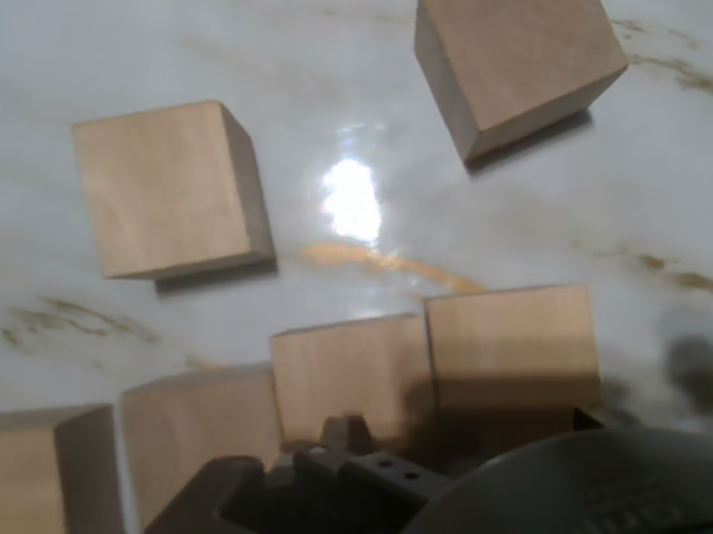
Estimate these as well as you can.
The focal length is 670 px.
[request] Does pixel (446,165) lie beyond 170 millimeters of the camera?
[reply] Yes.
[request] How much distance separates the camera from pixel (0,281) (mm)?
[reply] 314
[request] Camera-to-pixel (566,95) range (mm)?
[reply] 249
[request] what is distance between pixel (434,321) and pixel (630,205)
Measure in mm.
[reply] 120
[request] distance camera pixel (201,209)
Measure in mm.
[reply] 252
